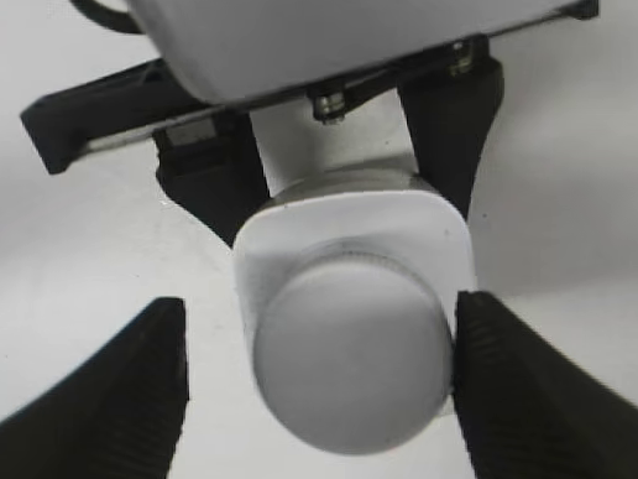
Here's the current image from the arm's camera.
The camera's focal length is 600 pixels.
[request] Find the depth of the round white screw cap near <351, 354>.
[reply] approximately 4.7 in
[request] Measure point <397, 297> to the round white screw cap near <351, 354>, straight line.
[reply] approximately 0.6 in
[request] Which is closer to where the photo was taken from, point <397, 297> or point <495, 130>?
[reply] point <397, 297>
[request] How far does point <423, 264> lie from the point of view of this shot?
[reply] approximately 5.5 in
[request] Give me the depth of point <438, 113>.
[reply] approximately 6.5 in
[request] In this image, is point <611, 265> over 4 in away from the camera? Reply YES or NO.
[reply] YES
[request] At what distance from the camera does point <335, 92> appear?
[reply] approximately 5.9 in
